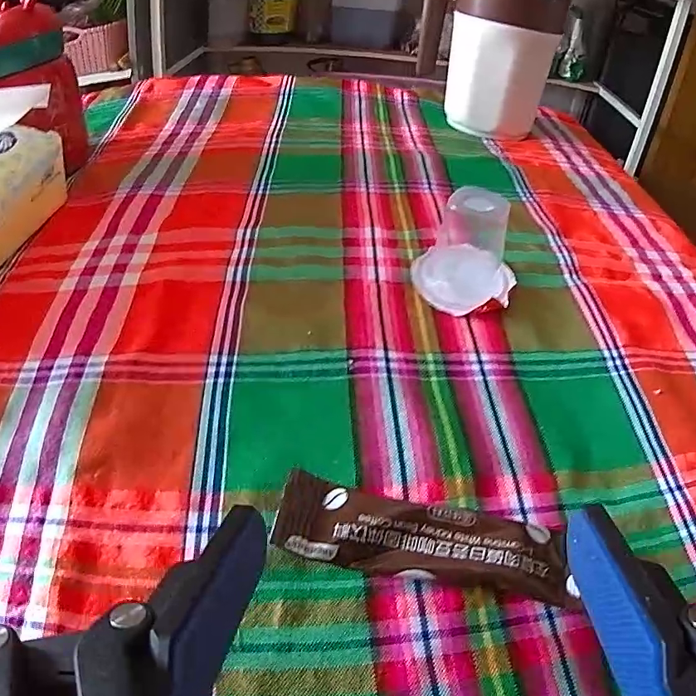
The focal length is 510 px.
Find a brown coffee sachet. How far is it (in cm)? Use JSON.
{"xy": [422, 546], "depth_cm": 13.5}
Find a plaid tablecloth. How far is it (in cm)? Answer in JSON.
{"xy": [256, 305], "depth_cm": 20.2}
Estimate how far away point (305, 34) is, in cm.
99.7
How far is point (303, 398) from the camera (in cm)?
17.6
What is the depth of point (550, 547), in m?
0.137
